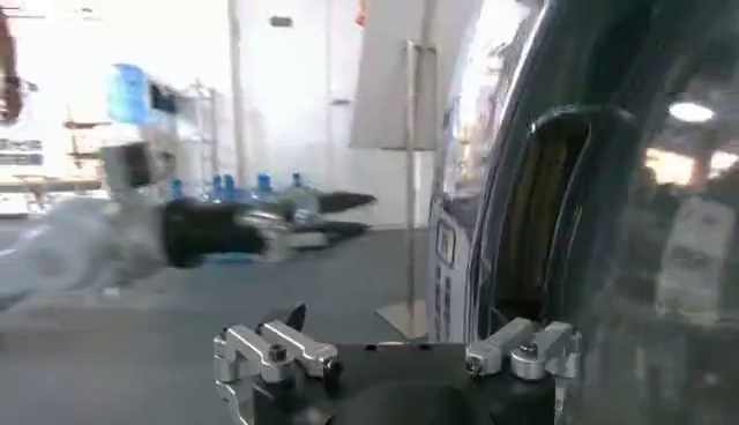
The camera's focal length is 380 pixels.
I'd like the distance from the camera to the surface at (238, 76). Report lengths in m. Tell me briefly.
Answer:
Its depth is about 3.43 metres.
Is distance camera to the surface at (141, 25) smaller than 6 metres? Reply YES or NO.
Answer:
YES.
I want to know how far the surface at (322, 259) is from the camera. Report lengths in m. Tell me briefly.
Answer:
That's 2.67 metres.
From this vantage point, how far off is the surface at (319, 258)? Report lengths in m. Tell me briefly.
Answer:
That's 2.71 metres.
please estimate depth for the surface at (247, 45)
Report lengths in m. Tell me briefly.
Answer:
Somewhere near 3.41 metres.
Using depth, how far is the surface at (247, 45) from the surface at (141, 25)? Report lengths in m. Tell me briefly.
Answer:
Around 0.84 metres, point to point.
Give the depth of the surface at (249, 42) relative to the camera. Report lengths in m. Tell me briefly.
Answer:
Maybe 3.41 metres.
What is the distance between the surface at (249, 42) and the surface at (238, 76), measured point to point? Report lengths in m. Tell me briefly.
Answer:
roughly 0.32 metres
